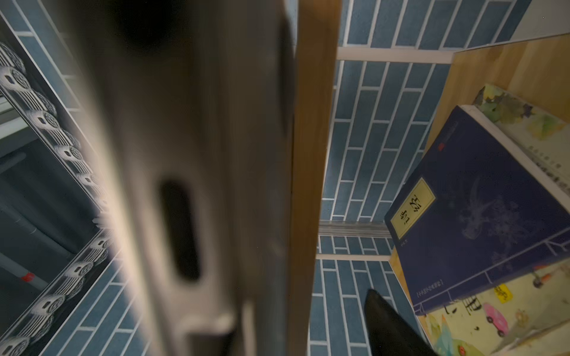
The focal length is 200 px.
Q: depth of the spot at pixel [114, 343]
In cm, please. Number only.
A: 41.5
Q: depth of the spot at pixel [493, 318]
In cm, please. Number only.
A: 16.4
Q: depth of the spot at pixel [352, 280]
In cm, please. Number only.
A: 53.6
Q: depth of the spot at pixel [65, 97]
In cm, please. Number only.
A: 42.7
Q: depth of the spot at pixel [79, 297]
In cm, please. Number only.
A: 48.1
